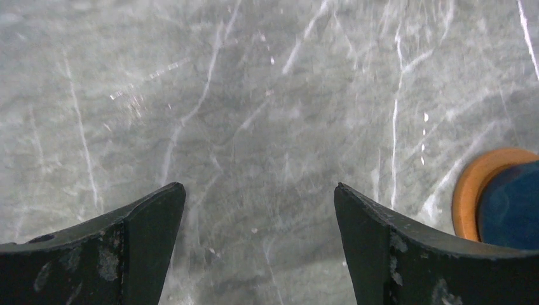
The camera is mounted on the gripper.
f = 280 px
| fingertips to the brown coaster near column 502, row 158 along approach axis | 3.6cm |
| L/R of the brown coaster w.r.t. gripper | right |
